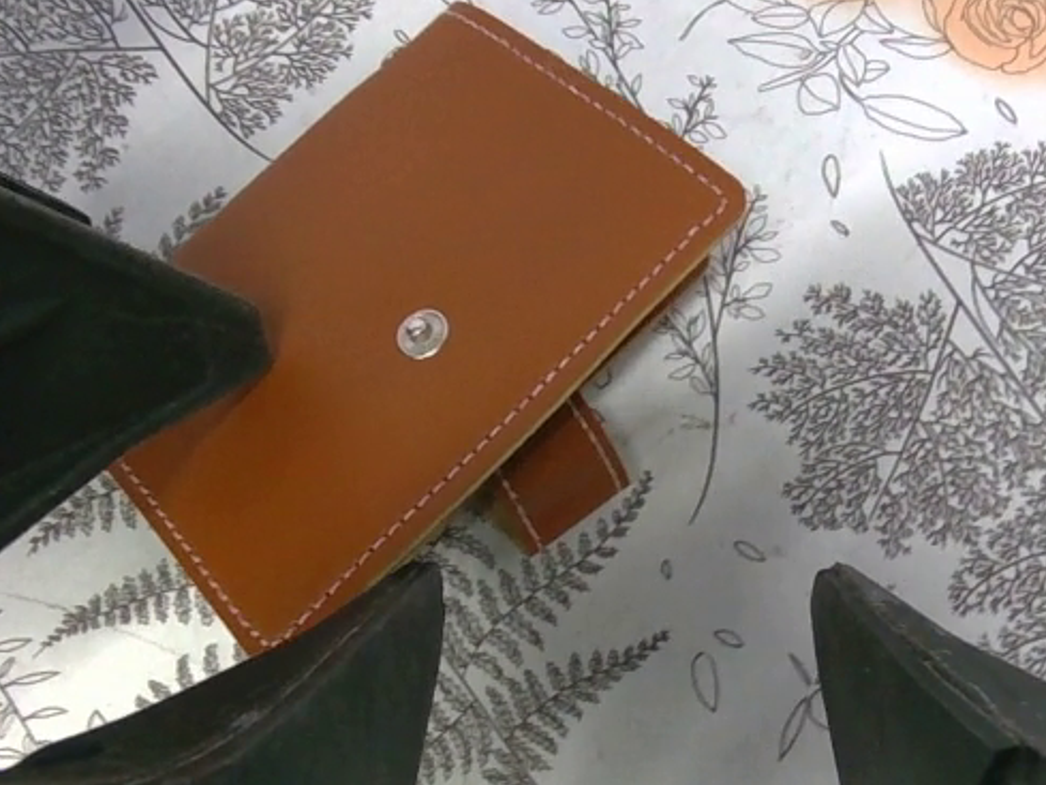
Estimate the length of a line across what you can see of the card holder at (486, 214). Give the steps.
Actual span ~ 10.4 cm
Edges: (183, 564), (664, 128)
Span in the image = sqrt((664 - 183)**2 + (564 - 128)**2) = 649 px
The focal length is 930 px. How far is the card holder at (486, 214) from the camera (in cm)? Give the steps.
Distance = focal length * actual span / span in the image = 930 * 10.4 / 649 = 14.9 cm
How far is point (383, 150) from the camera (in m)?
0.164
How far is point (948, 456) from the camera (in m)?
0.165
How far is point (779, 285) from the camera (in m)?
0.174
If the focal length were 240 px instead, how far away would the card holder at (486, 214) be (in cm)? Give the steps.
Distance = focal length * actual span / span in the image = 240 * 10.4 / 649 = 3.8 cm
